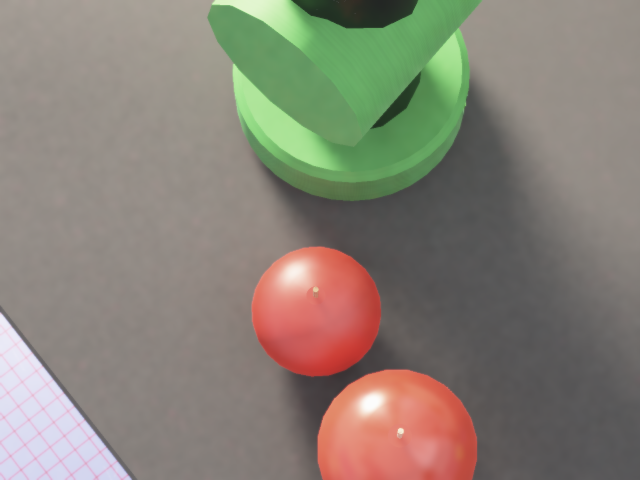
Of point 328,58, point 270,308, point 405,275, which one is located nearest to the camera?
point 328,58

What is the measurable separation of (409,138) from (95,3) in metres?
0.187

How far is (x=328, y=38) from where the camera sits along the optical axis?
672mm

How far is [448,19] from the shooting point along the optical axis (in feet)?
2.315

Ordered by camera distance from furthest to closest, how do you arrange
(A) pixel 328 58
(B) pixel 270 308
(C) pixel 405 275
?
(C) pixel 405 275 → (B) pixel 270 308 → (A) pixel 328 58

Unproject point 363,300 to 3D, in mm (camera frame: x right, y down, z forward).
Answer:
(20, 28, 743)

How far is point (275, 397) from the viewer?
779mm

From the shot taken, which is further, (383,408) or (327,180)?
(327,180)

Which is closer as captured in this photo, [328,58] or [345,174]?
[328,58]

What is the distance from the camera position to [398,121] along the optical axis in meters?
0.785

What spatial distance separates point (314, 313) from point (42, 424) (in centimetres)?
102.9

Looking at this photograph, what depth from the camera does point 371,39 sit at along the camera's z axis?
67.9 centimetres

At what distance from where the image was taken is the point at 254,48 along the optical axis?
70.8 cm

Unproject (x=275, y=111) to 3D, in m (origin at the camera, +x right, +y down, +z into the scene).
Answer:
(-0.022, -0.062, 0.787)

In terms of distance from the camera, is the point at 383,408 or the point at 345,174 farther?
the point at 345,174

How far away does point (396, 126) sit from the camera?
0.784m

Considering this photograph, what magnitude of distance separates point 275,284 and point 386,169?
83mm

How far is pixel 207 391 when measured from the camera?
30.72 inches

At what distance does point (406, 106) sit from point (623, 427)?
7.32 inches

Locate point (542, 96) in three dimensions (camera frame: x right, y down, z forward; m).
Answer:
(0.114, -0.073, 0.826)

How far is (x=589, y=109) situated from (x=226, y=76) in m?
0.186

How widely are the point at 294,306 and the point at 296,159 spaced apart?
0.082 meters

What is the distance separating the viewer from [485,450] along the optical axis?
0.770 m
